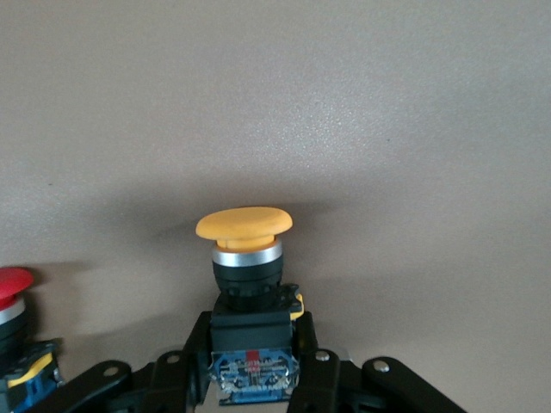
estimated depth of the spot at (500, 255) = 15.8 centimeters
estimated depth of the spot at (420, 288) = 16.0 centimeters
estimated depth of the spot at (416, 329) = 16.2 centimeters
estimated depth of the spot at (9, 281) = 14.6 centimeters
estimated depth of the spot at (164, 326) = 16.1 centimeters
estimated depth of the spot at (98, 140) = 15.1 centimeters
